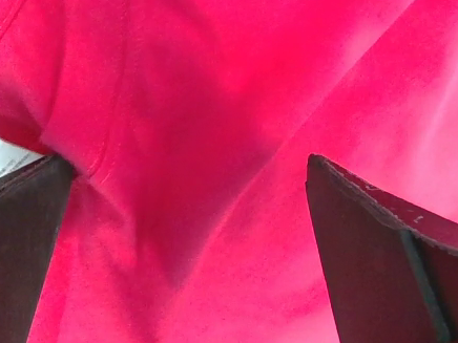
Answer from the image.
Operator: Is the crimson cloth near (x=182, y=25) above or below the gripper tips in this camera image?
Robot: above
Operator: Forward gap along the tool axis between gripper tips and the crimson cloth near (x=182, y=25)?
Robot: 0.030m
